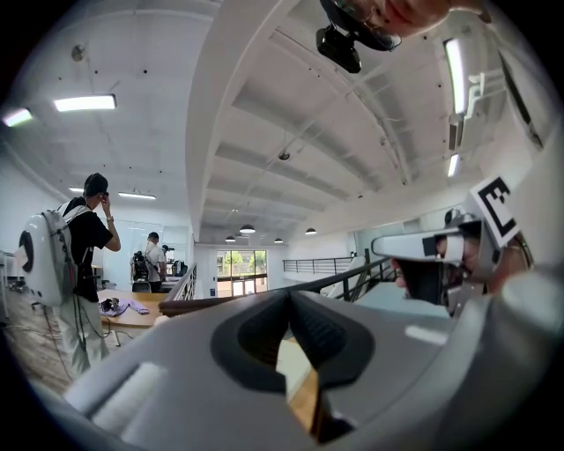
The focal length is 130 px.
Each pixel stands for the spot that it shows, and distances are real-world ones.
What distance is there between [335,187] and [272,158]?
2792 mm

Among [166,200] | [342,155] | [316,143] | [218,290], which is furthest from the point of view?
[218,290]

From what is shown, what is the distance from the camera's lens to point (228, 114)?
1.86 m

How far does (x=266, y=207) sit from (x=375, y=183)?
4499 mm

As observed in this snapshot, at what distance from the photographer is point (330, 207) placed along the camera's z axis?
631.0 cm

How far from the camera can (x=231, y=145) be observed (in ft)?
8.73

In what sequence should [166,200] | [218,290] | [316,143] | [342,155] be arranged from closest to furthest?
[316,143], [342,155], [166,200], [218,290]

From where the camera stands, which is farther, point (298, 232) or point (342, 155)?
point (298, 232)

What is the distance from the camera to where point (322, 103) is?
5.588 feet

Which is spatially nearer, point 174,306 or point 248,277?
point 174,306

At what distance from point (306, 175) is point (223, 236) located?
5.05 metres

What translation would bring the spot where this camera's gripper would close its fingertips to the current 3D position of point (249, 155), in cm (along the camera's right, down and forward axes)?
(-90.3, -180.5, 294.1)

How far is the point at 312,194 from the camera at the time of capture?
524.4cm

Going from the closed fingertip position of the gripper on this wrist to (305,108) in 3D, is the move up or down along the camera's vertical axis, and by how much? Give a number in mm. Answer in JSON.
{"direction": "up", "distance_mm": 2043}

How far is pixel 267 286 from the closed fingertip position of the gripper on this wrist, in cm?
777.0

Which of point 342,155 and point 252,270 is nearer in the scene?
point 342,155

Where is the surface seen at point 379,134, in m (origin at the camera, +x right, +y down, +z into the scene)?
(2.010, -1.959, 2.178)

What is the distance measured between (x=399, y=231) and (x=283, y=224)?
5839 millimetres

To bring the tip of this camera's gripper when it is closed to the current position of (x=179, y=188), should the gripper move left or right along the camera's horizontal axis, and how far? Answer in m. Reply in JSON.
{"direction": "left", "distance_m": 3.552}

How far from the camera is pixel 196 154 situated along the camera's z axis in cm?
101.3

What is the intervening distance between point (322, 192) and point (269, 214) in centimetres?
251.3

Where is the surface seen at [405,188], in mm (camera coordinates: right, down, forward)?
(4516, -1405, 3912)

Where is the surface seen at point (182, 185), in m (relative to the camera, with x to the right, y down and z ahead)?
(-3.298, -1.284, 3.567)

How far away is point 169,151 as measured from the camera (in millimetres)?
2306

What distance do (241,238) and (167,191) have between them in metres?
4.06

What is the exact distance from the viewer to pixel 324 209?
21.310 ft

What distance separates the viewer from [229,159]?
2895 millimetres
